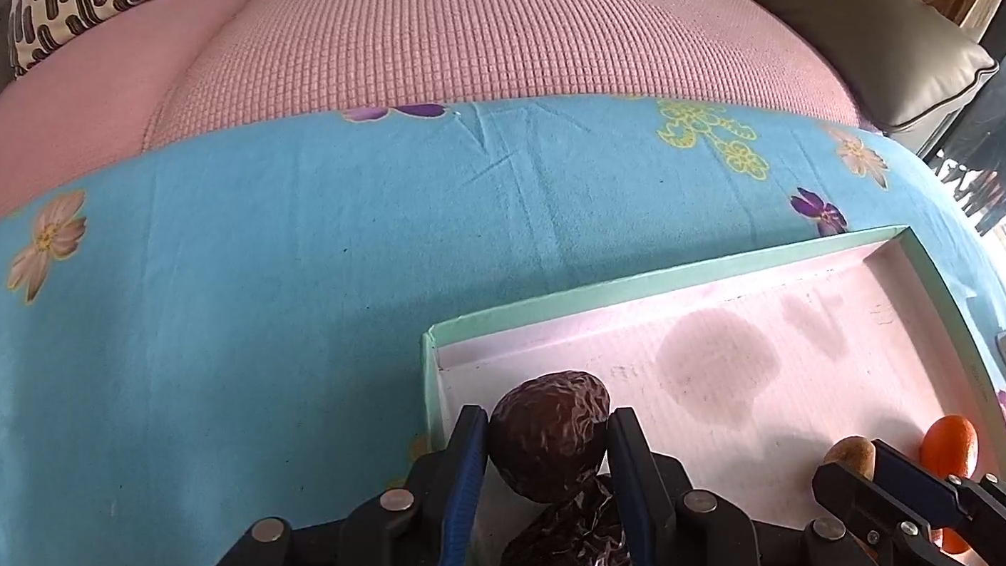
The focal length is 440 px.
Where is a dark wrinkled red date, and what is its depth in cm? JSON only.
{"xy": [548, 425], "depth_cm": 10.7}
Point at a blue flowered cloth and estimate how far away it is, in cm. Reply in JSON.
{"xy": [192, 333], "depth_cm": 13.4}
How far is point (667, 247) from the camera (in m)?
0.192
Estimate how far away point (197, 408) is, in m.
0.121
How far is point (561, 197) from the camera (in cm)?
19.5
